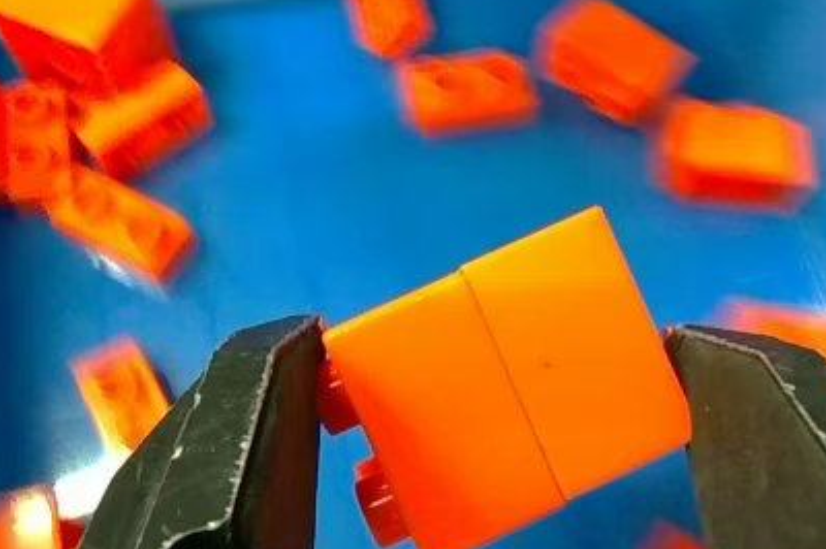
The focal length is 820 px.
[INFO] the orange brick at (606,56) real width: 2.5 cm
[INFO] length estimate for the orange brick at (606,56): 3.8 cm
